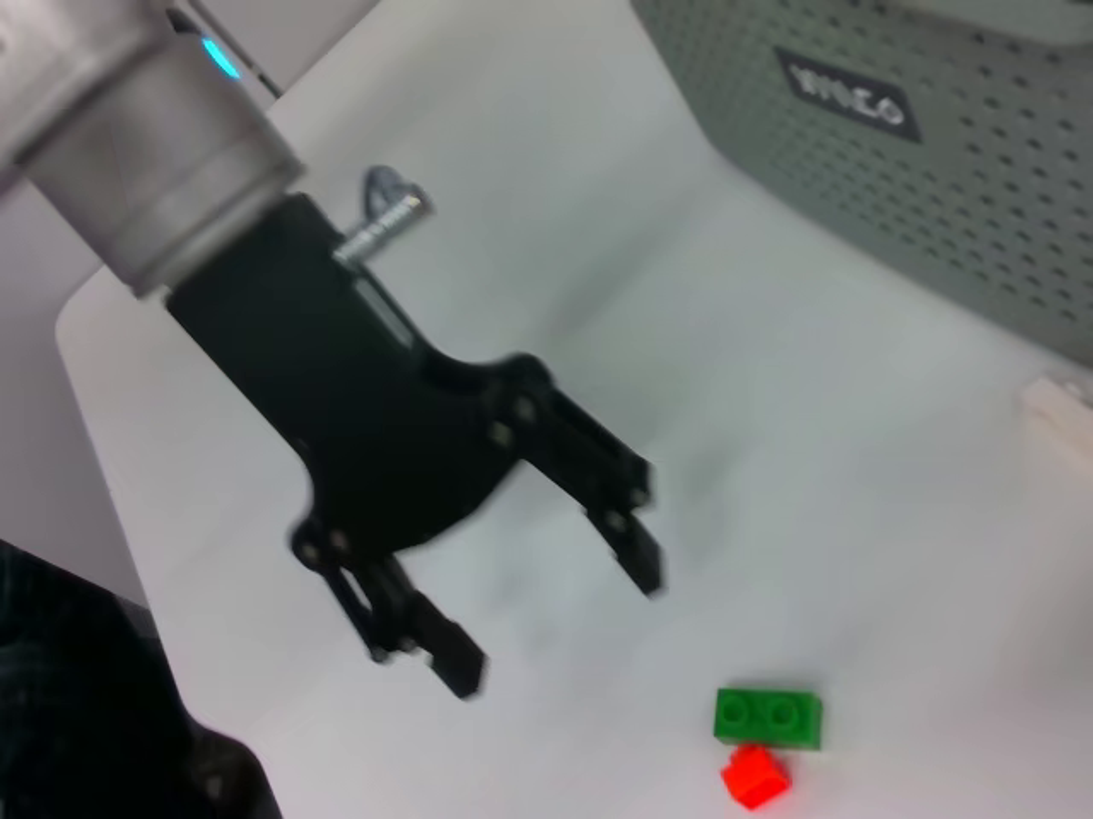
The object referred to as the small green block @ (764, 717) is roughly 3.2 cm long.
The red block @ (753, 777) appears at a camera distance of 31.5 cm.
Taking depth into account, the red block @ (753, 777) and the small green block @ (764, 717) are 1.9 cm apart.
